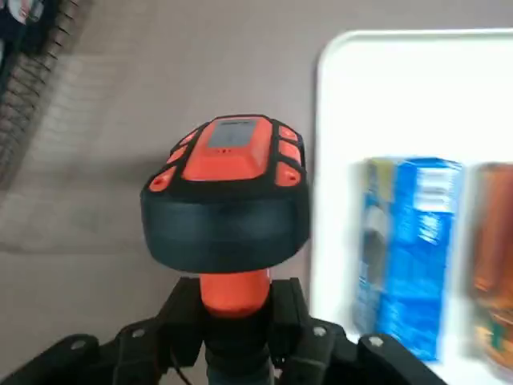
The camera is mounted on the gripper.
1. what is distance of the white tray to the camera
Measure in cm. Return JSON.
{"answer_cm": 27.8}
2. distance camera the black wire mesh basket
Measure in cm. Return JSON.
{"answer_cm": 26.0}
